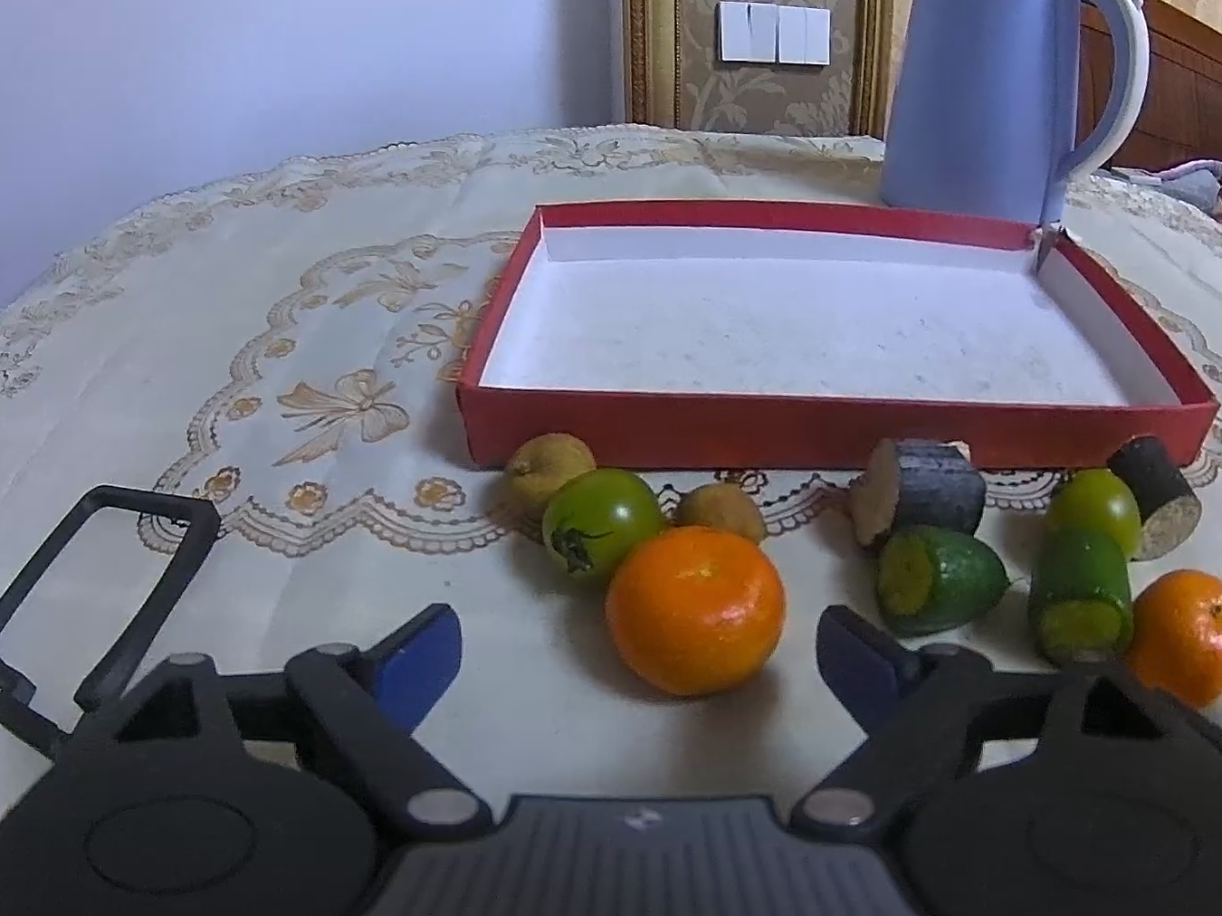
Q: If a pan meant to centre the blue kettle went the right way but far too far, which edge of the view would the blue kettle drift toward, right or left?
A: Left.
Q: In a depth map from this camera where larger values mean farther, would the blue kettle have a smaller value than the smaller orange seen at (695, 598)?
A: No.
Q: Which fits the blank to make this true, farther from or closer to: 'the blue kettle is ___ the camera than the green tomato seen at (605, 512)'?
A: Farther from.
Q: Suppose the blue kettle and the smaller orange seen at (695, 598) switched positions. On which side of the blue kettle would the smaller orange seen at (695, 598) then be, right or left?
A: Right.
